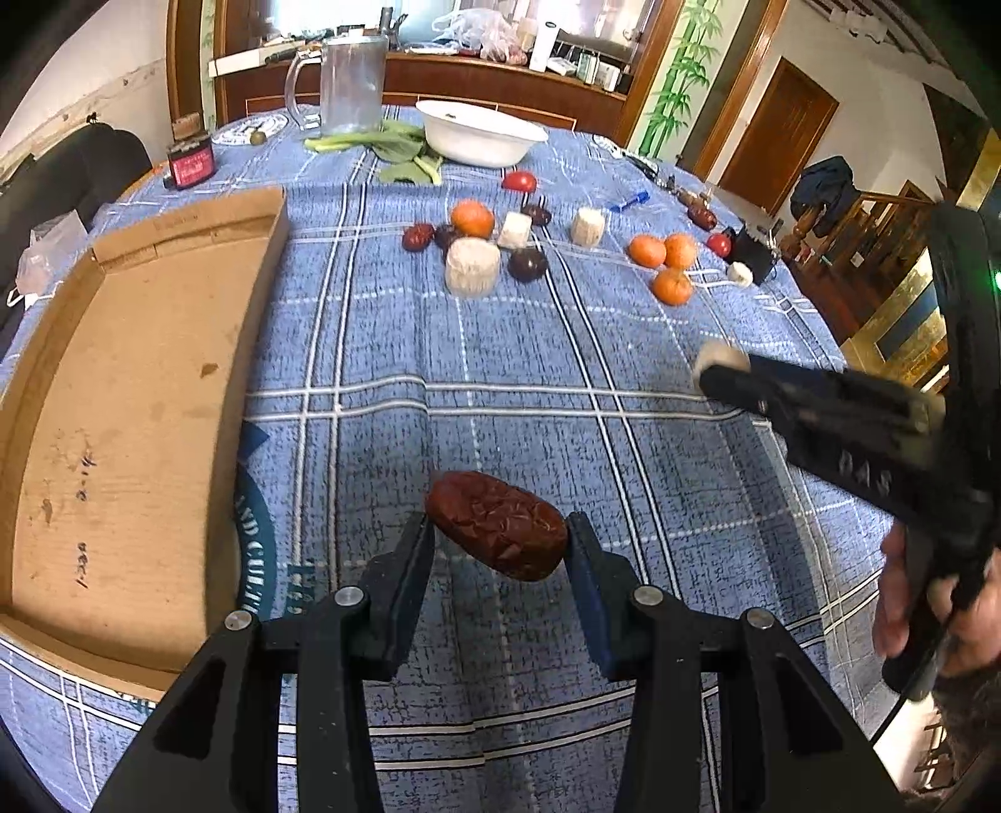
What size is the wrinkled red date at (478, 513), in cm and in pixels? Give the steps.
Actual span ≈ 4.4 cm
Opposite edges: (431, 488), (562, 557)
Span in pixels = √((562 − 431)² + (557 − 488)²) = 148 px
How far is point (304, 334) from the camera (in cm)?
19.4
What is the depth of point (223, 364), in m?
0.170
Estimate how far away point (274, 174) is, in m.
0.295
